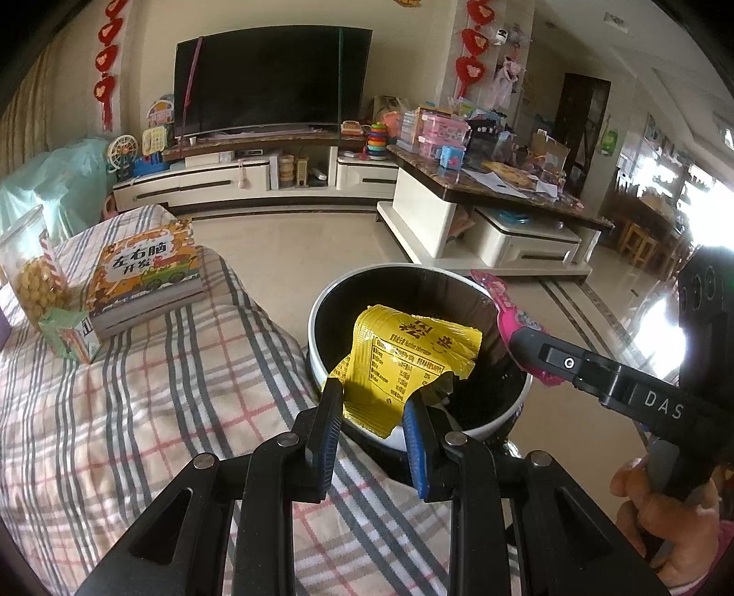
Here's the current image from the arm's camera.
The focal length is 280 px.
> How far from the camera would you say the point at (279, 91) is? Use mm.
~1210 millimeters
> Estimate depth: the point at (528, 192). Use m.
~1.021 meters
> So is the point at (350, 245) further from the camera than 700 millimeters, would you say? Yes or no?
yes
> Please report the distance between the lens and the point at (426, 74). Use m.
~1.404 meters
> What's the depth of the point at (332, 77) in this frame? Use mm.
~1201 millimeters
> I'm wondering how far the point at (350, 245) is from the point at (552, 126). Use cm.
~361.5 centimeters
